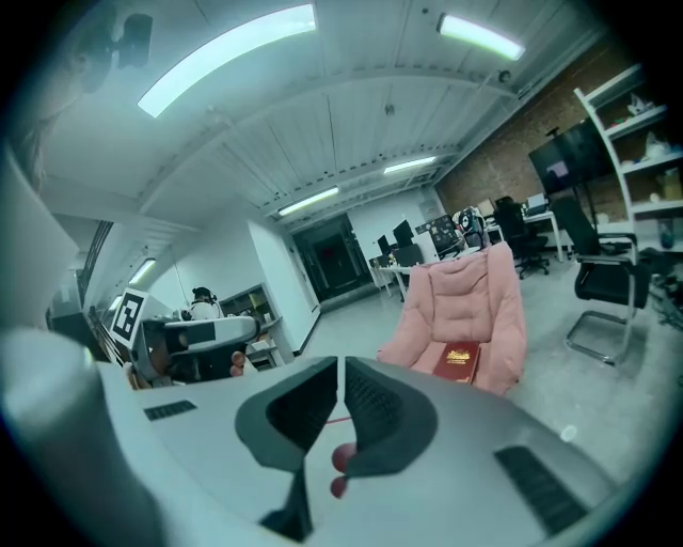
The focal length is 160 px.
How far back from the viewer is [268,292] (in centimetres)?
223.5

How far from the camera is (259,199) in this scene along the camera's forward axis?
2632 millimetres

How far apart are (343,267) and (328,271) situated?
0.420 m

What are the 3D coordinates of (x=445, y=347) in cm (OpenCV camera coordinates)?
(50.6, 35.5, 67.6)

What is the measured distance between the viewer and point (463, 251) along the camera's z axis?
4.501 feet

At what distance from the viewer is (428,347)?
2.533 ft

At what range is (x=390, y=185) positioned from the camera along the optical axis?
387.8cm

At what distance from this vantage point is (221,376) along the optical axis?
141 millimetres

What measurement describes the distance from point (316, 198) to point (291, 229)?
5.418ft

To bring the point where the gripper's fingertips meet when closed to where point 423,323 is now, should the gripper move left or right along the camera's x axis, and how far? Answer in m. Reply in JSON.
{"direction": "right", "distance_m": 0.466}

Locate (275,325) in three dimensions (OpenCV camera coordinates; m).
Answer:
(-0.969, 0.717, 2.174)

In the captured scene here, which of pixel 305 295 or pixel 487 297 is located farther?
pixel 305 295

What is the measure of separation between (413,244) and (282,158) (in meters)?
2.093

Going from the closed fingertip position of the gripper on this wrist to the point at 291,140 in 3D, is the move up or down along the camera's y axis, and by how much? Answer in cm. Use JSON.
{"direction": "up", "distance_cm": 177.6}

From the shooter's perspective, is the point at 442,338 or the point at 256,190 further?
the point at 256,190

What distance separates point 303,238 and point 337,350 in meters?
3.130

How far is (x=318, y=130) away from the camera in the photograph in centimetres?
163.8

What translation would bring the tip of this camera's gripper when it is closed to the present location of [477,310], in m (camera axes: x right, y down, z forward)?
(0.706, 0.127, 0.576)

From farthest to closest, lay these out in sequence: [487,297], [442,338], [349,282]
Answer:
1. [349,282]
2. [442,338]
3. [487,297]

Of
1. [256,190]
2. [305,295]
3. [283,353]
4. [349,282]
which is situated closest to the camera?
[283,353]

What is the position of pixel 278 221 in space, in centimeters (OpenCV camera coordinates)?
(-157.1, -130.9, 363.1)

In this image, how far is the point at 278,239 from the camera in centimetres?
332.2

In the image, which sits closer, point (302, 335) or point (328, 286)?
point (302, 335)

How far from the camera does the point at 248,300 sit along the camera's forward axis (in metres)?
2.168

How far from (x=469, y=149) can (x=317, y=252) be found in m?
4.479

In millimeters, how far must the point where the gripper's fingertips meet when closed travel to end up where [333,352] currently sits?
2322

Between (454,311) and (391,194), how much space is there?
4.169 m
